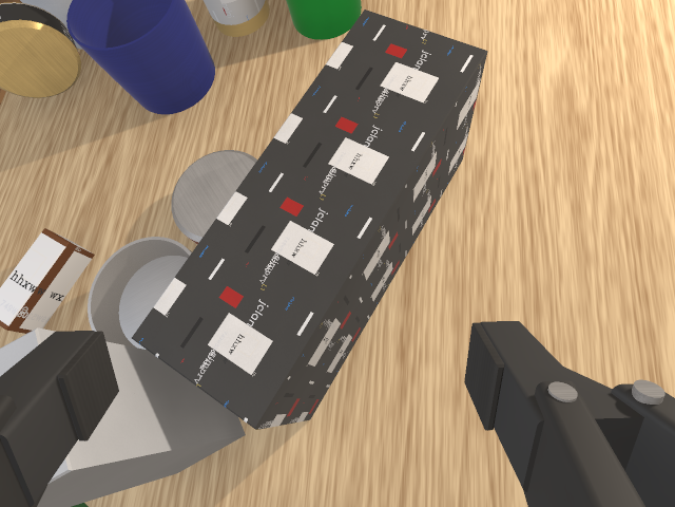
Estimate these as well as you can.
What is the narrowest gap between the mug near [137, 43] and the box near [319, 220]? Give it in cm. 17
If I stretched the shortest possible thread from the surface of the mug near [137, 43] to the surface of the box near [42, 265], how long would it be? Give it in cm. 14
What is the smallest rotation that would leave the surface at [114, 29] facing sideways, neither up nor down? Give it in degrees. 4
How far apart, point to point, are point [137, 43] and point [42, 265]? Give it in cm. 19
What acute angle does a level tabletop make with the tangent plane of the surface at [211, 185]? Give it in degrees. 0
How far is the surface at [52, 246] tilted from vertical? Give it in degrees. 90
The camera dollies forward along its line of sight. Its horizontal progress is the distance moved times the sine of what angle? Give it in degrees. 21
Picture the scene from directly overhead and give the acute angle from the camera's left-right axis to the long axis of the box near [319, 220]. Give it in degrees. 58
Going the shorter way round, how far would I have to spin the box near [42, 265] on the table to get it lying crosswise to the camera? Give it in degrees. 61
